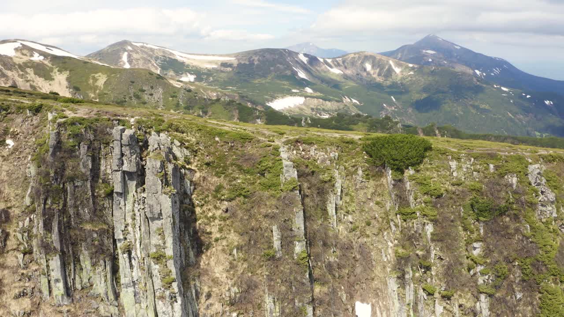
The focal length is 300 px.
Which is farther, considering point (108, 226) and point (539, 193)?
point (539, 193)

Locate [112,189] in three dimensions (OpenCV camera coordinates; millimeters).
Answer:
(-26621, 4868, 46938)

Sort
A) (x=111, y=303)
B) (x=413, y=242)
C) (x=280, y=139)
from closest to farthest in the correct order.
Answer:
(x=111, y=303) < (x=413, y=242) < (x=280, y=139)

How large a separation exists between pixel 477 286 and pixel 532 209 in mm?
18197

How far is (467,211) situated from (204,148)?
49.7 metres

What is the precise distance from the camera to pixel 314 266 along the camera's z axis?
53.1 meters

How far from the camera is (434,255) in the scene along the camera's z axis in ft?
172

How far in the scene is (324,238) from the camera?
180 ft

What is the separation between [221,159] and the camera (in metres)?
56.0

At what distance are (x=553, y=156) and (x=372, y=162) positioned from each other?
3894 cm

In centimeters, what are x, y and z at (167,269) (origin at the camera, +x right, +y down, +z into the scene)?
(-1645, 1595, 4309)

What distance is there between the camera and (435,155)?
6056 centimetres

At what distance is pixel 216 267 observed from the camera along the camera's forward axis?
48344 millimetres

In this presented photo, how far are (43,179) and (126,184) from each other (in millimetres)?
12215

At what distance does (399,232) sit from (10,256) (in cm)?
6364

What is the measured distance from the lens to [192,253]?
47625mm

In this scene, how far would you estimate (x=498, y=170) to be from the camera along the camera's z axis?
5778 centimetres

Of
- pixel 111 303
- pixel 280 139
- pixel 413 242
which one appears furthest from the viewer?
pixel 280 139

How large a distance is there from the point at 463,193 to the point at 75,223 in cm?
6602

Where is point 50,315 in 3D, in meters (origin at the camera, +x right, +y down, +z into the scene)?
(-33.70, 22.88, 43.50)

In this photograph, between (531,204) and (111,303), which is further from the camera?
(531,204)

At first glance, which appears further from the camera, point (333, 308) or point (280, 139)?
point (280, 139)

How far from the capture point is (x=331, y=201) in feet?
189
